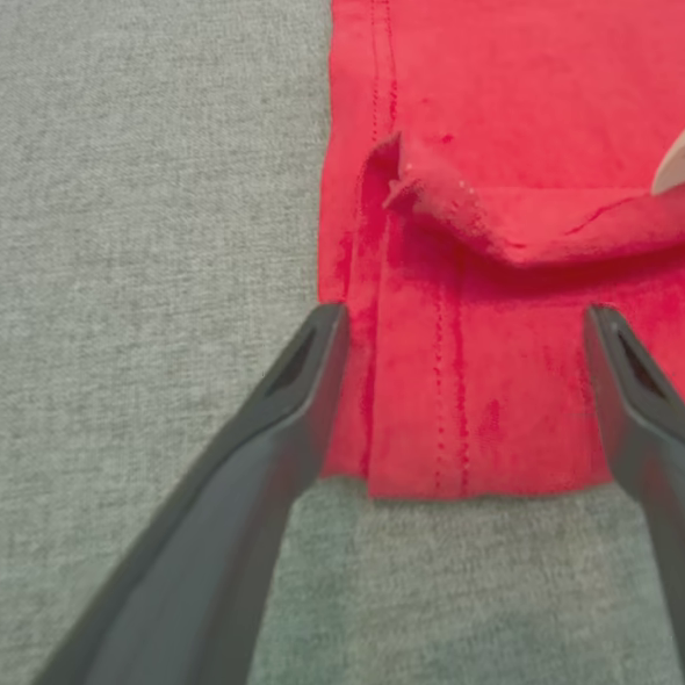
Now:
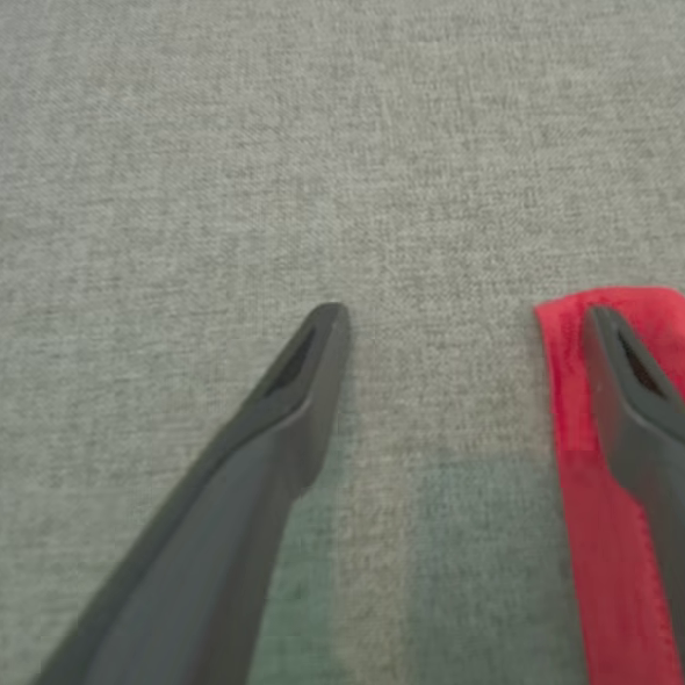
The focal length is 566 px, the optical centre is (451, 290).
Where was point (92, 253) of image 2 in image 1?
[7, 2]
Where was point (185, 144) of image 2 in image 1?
out of view
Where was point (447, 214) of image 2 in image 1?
out of view
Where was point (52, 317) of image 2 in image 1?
out of view
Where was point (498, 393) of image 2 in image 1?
[242, 39]
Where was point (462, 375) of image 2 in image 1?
[222, 33]
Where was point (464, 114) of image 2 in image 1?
out of view
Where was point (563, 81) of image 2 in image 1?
out of view
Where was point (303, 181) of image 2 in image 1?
out of view
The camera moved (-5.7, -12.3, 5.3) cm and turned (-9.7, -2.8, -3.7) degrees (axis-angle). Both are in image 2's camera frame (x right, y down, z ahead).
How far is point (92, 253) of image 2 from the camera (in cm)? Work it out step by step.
Same point in image 1: (7, 2)
Lens distortion: too large to triangulate
Depth by eye ≈ 11.0 cm
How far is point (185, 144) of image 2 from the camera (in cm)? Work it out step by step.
Same point in image 1: out of view, so can't triangulate
Depth by eye ≈ 12.0 cm
